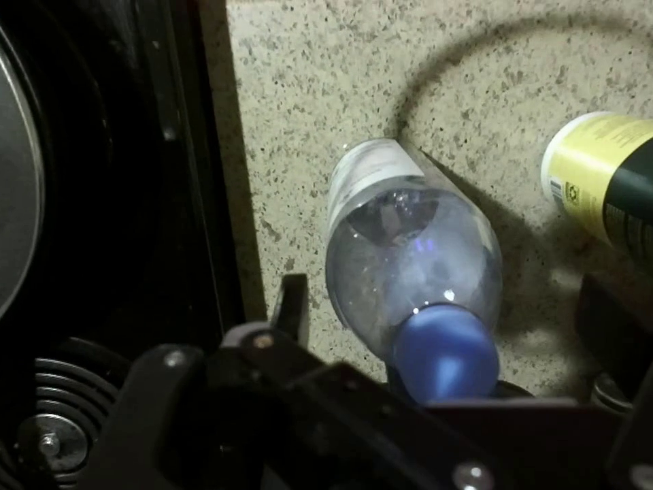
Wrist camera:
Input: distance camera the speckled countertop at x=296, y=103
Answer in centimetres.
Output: 36.7
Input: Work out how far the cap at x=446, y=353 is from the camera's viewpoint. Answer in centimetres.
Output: 15.8
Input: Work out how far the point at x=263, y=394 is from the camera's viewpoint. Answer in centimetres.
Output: 10.6
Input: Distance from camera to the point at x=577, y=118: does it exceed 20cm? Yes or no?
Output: yes
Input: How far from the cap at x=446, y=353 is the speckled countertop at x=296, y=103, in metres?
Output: 0.258
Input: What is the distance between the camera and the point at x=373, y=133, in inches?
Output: 14.7
